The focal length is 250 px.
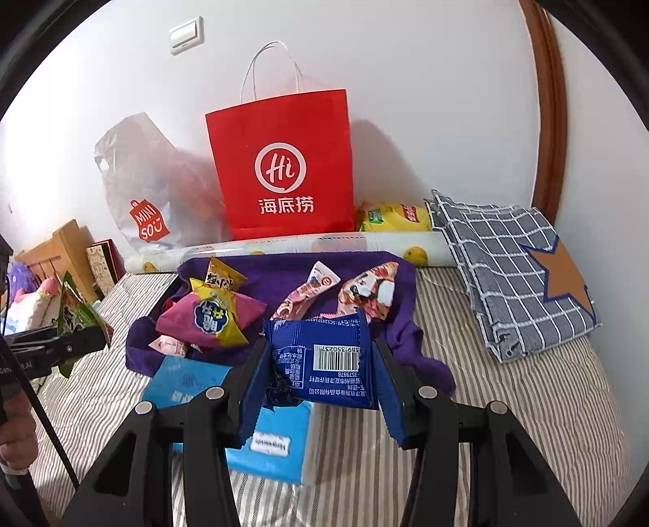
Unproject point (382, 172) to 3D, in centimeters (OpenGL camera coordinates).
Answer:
(12.4, 22.1, -45.9)

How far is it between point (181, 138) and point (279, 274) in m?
0.41

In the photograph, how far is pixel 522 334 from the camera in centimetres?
21.4

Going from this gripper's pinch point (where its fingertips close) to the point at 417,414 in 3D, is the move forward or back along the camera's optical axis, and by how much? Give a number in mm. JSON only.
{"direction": "back", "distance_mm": 61}

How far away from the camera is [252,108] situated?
0.978 ft

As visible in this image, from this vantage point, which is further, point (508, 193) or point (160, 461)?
point (508, 193)

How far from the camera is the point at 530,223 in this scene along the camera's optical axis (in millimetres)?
335

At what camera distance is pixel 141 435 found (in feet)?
0.16

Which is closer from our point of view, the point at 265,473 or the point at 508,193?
the point at 265,473

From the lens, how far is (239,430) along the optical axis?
0.07 metres

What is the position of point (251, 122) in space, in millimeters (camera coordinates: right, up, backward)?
(-105, 243, -313)

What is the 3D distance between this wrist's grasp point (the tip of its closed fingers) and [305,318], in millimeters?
182

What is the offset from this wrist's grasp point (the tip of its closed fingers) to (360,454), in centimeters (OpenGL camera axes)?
(3.3, -11.0, -4.4)

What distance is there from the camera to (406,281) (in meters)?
0.32

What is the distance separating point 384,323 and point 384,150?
1.157 feet

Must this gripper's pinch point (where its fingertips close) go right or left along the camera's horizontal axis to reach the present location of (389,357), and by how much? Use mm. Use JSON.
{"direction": "right", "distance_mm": 27}

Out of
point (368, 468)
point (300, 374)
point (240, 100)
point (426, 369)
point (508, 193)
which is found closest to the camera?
point (300, 374)

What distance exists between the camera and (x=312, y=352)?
11.0 centimetres

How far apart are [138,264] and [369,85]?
0.58 meters

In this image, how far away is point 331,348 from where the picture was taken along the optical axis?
11.1 cm

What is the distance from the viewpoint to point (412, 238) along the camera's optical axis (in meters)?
0.37

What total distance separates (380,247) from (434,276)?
0.320 ft

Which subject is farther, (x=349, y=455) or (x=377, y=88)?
(x=377, y=88)

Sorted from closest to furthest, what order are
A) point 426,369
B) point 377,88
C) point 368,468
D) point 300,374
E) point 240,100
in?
point 300,374 → point 368,468 → point 426,369 → point 377,88 → point 240,100

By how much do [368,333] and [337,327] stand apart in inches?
0.60

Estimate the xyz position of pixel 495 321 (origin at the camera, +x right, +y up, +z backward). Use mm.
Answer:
(196, -44, -227)

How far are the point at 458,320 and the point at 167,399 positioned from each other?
1.084 ft
